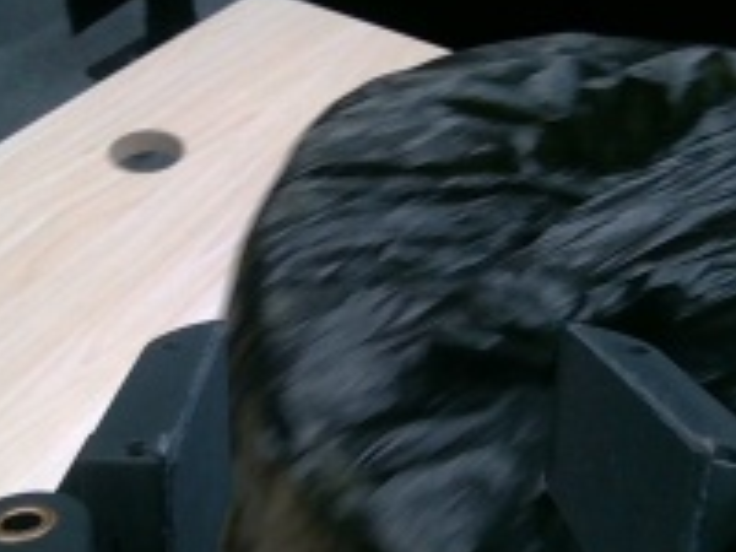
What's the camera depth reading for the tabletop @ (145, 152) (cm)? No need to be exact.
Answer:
Looking through the camera, the tabletop @ (145, 152) is about 53 cm away.
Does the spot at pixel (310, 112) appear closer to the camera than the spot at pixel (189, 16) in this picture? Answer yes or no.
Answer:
Yes.
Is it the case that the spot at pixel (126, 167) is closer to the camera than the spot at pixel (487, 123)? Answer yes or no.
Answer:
No.
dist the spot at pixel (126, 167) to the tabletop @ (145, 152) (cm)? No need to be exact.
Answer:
The direct distance between the spot at pixel (126, 167) and the tabletop @ (145, 152) works out to 2 cm.
